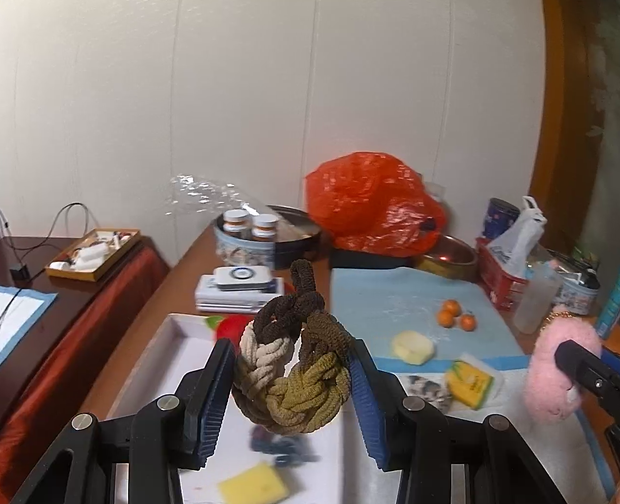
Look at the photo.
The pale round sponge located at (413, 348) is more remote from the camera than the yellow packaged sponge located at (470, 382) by 74 millimetres.
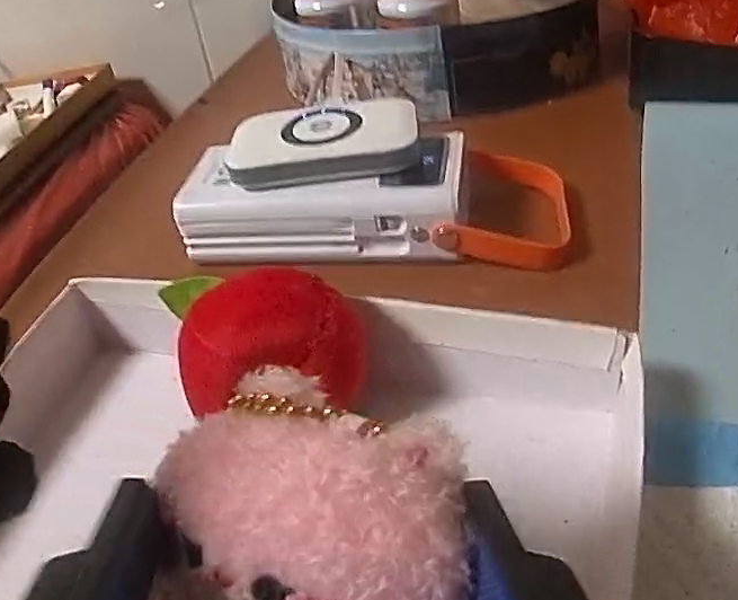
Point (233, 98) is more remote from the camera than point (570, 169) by 140 millimetres.
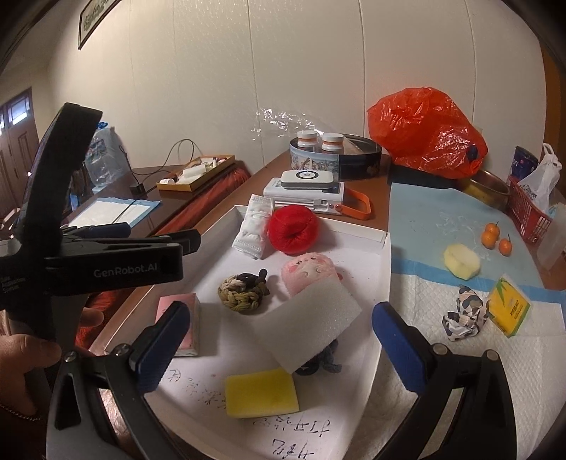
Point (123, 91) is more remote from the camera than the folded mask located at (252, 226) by 528 millimetres.
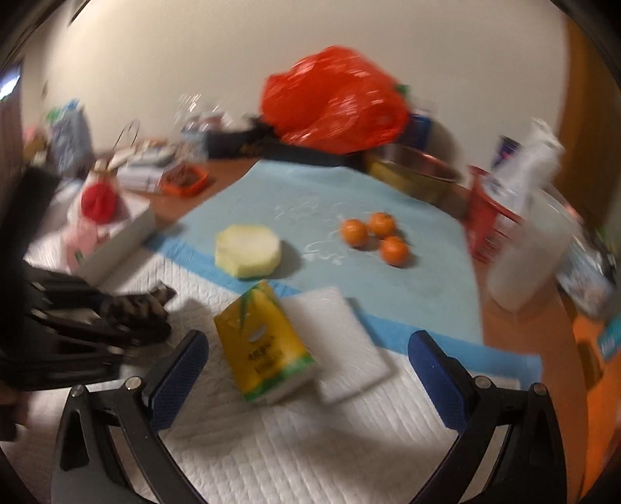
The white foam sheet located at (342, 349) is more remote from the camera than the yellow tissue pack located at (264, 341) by 22 millimetres.
